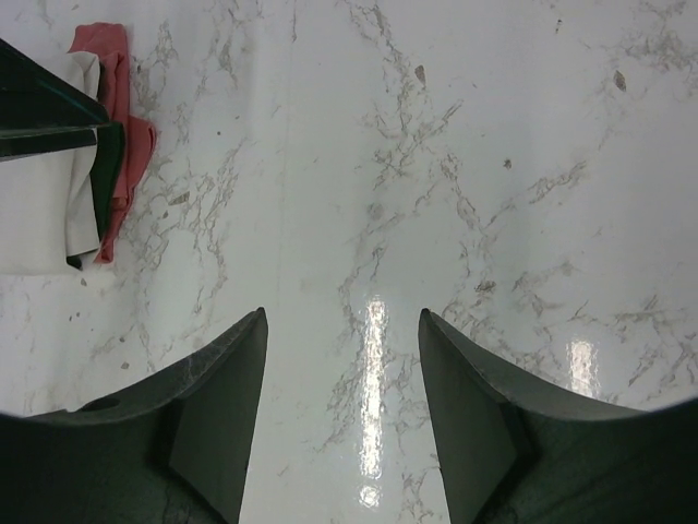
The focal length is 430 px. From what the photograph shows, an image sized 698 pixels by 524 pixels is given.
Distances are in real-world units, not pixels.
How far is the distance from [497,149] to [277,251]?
0.183 metres

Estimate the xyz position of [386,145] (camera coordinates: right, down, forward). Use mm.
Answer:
(30, -87, 318)

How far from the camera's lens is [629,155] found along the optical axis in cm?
25.5

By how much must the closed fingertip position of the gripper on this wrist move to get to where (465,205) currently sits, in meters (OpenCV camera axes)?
(0.083, -0.060, 0.143)

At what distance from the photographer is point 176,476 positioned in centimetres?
7.2

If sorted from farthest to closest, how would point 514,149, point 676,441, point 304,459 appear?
point 304,459
point 514,149
point 676,441

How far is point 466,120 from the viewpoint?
296 mm

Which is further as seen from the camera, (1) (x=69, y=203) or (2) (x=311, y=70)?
(1) (x=69, y=203)

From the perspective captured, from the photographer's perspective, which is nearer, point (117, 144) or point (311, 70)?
point (311, 70)

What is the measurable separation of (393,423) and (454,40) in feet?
0.905

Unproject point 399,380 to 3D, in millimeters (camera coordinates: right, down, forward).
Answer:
(37, 82, 300)

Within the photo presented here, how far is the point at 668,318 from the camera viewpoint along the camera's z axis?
0.241m

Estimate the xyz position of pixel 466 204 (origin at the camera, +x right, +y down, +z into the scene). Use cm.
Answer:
(8.2, -4.0, 29.2)

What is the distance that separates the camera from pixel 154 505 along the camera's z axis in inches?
2.66

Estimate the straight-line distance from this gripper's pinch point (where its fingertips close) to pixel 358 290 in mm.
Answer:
169

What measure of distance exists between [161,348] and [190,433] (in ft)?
1.130

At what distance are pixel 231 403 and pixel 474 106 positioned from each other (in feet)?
0.872

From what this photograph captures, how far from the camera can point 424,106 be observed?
0.309 m

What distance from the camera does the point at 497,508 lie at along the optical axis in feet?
0.244

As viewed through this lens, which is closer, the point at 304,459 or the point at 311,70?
the point at 304,459

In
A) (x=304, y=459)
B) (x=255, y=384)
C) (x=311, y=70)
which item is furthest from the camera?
(x=311, y=70)

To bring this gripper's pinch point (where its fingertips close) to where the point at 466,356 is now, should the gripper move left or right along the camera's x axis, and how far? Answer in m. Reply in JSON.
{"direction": "right", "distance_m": 0.031}

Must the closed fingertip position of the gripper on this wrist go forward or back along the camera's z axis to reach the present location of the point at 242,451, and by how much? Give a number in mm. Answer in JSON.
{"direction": "back", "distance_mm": 33}

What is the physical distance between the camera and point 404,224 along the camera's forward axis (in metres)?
0.308

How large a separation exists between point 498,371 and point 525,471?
1.24 inches

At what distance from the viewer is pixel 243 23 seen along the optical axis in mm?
384

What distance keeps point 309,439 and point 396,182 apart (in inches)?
8.01
